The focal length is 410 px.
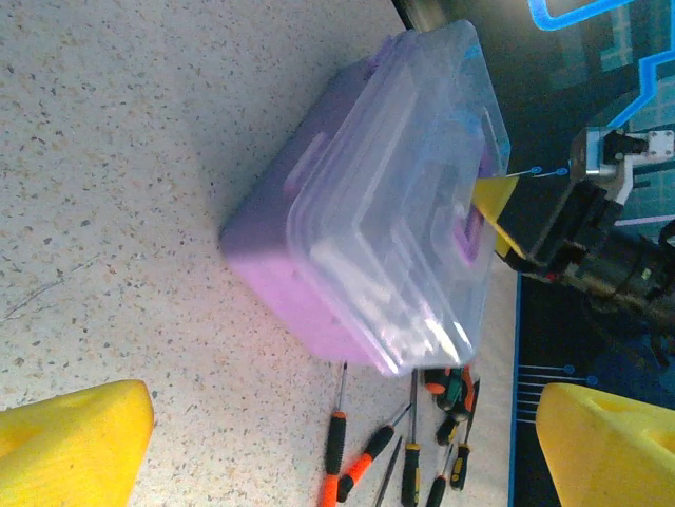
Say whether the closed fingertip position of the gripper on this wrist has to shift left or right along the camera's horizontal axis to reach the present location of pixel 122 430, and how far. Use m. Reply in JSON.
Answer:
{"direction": "left", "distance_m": 0.045}

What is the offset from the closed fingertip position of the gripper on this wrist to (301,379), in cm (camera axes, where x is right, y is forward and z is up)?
(-2.9, 22.2, -6.3)

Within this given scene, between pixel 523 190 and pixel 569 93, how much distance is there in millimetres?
417

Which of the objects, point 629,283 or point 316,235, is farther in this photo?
point 629,283

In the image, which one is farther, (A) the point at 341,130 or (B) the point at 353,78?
(B) the point at 353,78

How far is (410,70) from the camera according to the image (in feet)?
0.917

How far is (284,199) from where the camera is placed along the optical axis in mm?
254

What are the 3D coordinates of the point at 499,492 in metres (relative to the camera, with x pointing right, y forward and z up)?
(0.268, 0.673, -0.397)

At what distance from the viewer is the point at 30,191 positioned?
183mm

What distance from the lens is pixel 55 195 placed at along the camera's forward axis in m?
0.191

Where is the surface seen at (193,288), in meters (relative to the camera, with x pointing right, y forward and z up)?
(-0.087, 0.246, -0.022)

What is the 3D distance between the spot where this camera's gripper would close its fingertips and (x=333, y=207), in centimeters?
13.7

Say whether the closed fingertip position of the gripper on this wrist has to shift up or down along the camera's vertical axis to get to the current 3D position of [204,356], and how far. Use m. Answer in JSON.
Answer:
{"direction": "down", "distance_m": 0.028}

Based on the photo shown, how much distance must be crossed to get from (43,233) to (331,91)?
0.842 feet

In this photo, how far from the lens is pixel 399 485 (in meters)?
0.418

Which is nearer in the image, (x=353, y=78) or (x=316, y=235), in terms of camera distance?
(x=316, y=235)

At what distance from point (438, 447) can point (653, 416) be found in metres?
0.480

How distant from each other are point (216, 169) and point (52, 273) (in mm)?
116

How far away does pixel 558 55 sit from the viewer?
549mm

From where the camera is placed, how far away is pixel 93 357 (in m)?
0.198

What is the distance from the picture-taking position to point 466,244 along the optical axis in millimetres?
291

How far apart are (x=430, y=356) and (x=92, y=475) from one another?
0.712 ft

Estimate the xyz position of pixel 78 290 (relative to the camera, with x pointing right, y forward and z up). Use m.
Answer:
(-0.124, 0.195, -0.018)

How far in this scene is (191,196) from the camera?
0.251 m

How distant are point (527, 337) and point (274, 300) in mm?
781

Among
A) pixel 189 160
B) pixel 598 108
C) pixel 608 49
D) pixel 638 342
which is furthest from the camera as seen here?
pixel 638 342

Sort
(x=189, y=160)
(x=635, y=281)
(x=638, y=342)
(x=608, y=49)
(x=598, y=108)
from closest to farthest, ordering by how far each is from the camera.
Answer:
(x=189, y=160)
(x=635, y=281)
(x=608, y=49)
(x=598, y=108)
(x=638, y=342)
